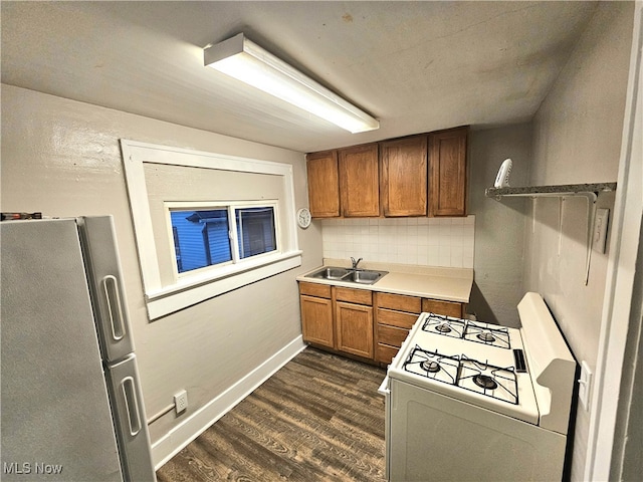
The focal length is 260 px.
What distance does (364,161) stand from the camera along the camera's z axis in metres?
2.68

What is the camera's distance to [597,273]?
31.2 inches

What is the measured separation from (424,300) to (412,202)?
93cm

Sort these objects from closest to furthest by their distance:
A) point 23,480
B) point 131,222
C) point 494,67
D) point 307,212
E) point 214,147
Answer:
point 23,480 → point 494,67 → point 131,222 → point 214,147 → point 307,212

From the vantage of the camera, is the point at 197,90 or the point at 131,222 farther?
the point at 131,222

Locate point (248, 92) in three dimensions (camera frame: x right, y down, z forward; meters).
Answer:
(-0.38, -0.77, 1.35)

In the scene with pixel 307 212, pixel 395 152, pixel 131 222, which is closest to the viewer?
pixel 131 222

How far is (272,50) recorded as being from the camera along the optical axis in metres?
1.01

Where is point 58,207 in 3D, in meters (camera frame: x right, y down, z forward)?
(-1.31, -0.17, 1.29)

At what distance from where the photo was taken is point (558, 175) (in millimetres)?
1296

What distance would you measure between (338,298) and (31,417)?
7.46 feet

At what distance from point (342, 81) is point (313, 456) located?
229cm

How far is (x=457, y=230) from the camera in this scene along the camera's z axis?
263cm

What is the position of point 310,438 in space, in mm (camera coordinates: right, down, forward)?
(-77, 1433, 1872)

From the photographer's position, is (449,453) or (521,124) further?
(521,124)

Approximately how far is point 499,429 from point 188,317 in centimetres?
193

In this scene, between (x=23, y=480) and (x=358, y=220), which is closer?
(x=23, y=480)

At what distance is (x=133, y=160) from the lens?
1.54 meters

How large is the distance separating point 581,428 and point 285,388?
6.82 feet

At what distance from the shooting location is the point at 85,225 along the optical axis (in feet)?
2.67

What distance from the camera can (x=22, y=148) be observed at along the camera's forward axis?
117 centimetres

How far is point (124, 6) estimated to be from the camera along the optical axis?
746 millimetres

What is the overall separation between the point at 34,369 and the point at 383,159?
2.61 m
